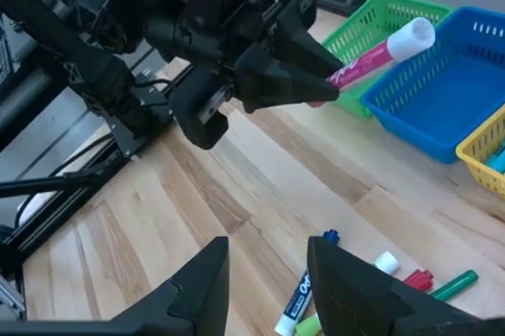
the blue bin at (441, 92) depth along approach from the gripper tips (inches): 12
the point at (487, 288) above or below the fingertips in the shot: below
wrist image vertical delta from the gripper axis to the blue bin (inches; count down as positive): -1
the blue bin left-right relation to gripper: right
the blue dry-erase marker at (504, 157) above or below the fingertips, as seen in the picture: above
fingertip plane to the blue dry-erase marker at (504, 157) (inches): 8
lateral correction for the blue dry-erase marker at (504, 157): right
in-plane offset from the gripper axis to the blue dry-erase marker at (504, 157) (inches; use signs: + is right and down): [9, 1]
